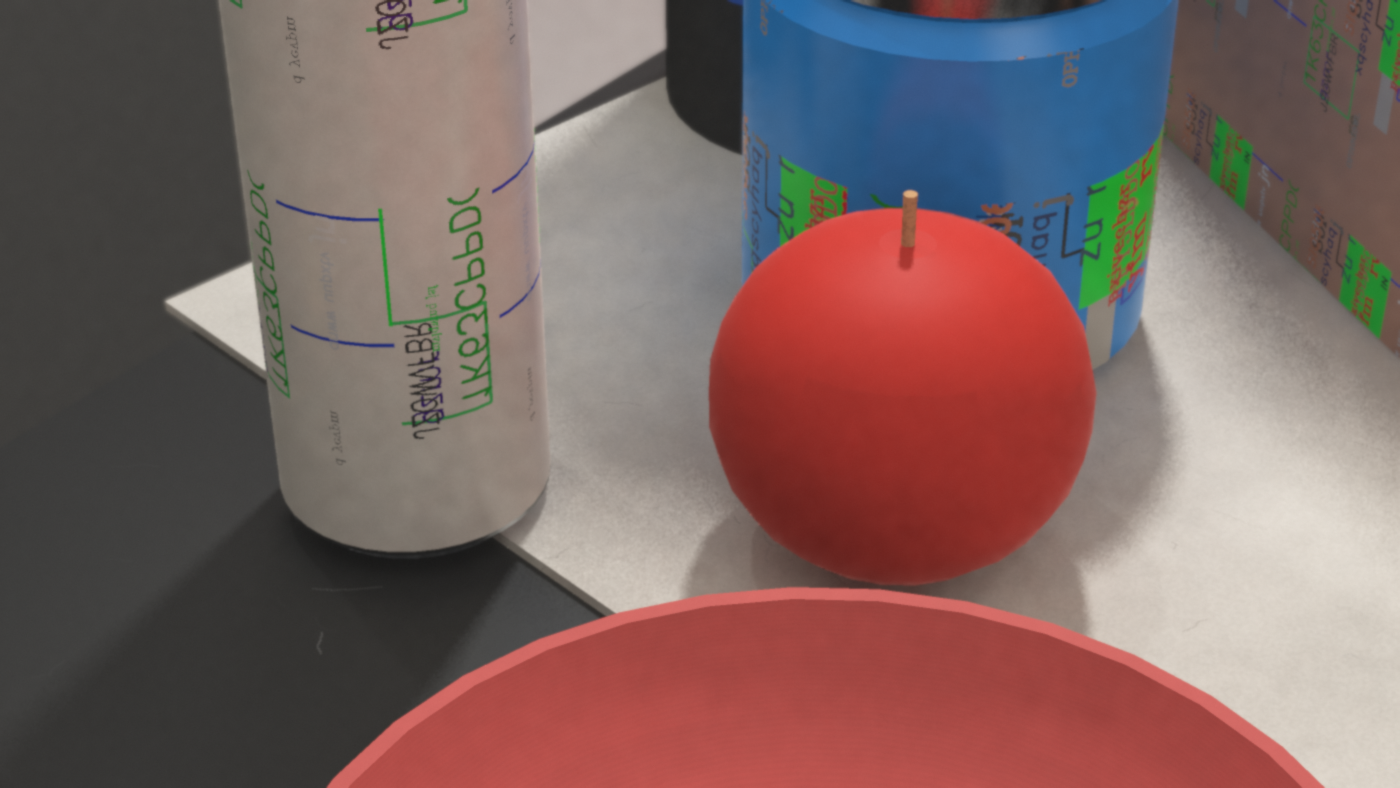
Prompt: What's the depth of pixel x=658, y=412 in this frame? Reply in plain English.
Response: The photo places pixel x=658, y=412 at a depth of 51.2 cm.

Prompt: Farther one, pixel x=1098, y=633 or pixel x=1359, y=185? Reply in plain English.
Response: Comparing pixel x=1359, y=185 and pixel x=1098, y=633, the more distant object is pixel x=1359, y=185.

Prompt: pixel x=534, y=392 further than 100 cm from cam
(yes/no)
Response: no

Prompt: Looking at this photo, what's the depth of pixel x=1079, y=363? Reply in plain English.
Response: From where the picture was taken, pixel x=1079, y=363 is about 44.2 cm away.

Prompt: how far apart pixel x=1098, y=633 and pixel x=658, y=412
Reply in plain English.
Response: The actual distance between pixel x=1098, y=633 and pixel x=658, y=412 is close to 10.8 cm.

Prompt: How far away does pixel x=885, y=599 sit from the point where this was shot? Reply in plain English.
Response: Along the camera's viewing axis, pixel x=885, y=599 is 40.7 cm out.

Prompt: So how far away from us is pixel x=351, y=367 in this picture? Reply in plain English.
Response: Measured from the camera, pixel x=351, y=367 is 44.4 cm away.

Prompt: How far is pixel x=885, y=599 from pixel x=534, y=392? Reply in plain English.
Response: As the crow flies, pixel x=885, y=599 to pixel x=534, y=392 is 9.3 cm.

